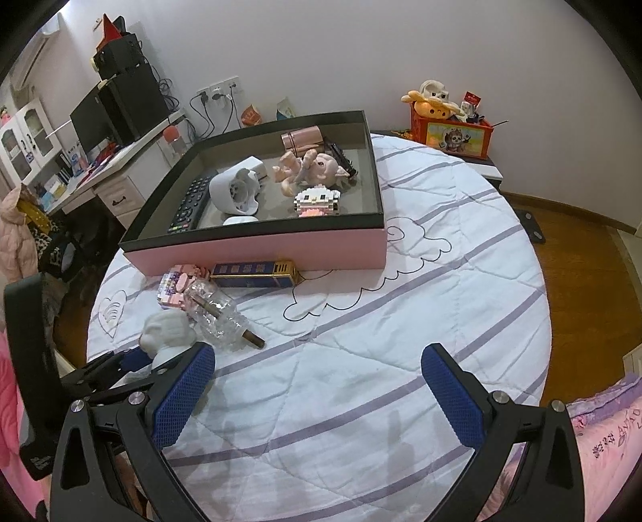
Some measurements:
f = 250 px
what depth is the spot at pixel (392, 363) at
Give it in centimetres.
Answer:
15.8 centimetres
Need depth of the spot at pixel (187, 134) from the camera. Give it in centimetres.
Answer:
106.0 centimetres
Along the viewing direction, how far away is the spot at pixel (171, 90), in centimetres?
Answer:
87.2 centimetres
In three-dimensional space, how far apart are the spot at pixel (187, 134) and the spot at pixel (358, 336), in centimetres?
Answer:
140.9 centimetres
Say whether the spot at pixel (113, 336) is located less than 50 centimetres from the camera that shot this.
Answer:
Yep
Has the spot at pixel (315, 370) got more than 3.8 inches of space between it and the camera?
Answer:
Yep
